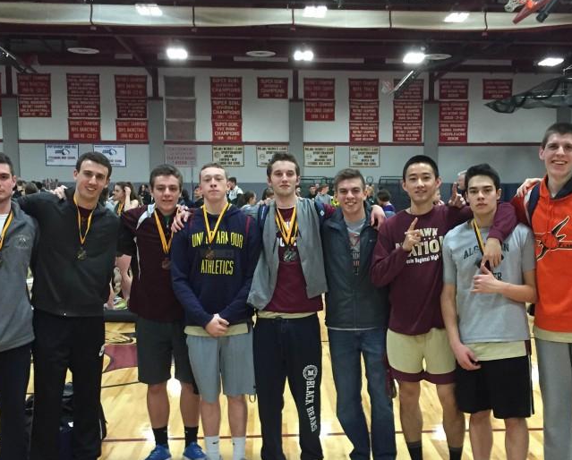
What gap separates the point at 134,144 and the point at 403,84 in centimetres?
765

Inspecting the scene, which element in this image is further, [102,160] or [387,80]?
[387,80]

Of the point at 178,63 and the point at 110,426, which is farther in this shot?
the point at 178,63

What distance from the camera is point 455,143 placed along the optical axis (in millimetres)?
16937

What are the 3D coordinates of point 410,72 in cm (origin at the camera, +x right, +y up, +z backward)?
(334, 423, -1553)

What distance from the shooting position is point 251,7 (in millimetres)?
11289

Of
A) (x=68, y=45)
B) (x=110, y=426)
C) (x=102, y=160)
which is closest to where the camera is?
(x=102, y=160)

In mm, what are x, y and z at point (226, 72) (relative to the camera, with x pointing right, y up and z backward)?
(-1672, 4488, -16905)

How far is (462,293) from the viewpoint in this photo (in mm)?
2985

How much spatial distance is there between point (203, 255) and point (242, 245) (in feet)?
0.74

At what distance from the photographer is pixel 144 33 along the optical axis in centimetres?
1310

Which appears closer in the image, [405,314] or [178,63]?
[405,314]

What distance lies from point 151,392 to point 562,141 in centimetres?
279

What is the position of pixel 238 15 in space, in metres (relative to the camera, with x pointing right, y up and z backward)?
(-0.87, 3.99, -11.05)

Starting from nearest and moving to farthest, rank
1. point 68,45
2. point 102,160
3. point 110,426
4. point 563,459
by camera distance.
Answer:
point 563,459
point 102,160
point 110,426
point 68,45

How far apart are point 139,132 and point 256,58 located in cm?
391

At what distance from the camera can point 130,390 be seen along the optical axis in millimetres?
5231

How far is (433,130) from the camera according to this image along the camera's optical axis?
54.9ft

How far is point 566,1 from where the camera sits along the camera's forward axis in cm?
1210

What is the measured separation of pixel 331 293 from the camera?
11.1 ft

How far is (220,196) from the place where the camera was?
3367mm

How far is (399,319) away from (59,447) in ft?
7.11

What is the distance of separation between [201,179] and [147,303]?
0.83 m
